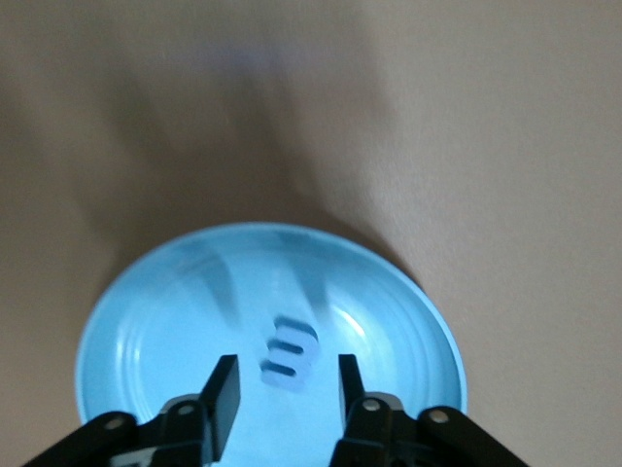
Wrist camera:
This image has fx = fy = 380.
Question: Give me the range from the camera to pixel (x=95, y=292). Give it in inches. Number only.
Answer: 7.9

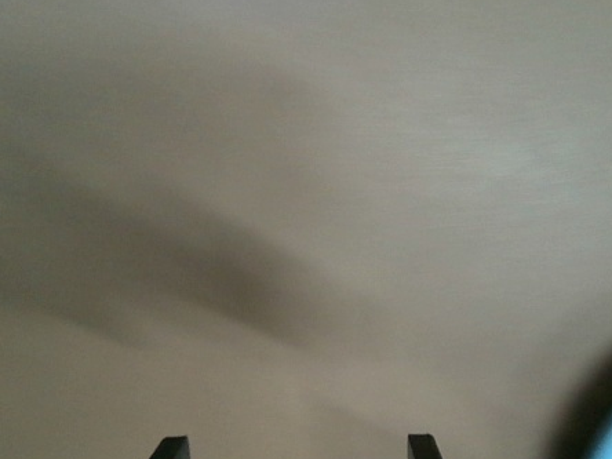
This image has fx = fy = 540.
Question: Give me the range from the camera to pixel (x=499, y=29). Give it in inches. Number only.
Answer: 8.3

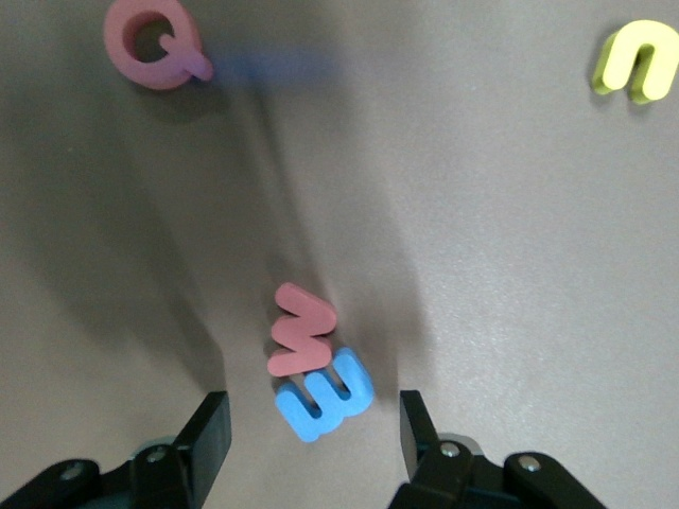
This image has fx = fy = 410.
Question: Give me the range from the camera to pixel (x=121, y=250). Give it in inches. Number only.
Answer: 6.4

